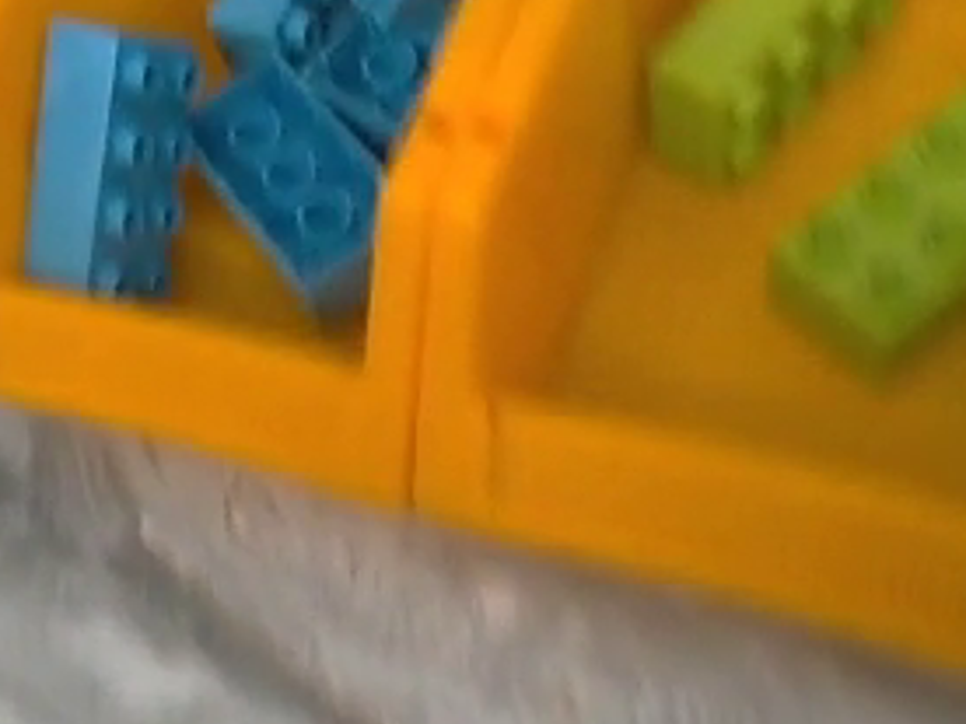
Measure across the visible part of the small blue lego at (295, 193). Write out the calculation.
True span ≈ 3.2 cm
Edges: (251, 230), (360, 141)
Apparent span = √((360 − 251)² + (230 − 141)²) = 141 px
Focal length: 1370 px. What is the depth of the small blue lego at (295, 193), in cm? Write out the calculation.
Distance from the camera = focal length × true span / apparent span = 1370 × 3.2 / 141 = 31.1 cm
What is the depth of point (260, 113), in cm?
33.0
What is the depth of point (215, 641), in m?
0.303
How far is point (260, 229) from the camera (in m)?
0.315
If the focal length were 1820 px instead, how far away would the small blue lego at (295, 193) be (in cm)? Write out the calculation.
Distance from the camera = focal length × true span / apparent span = 1820 × 3.2 / 141 = 41.3 cm
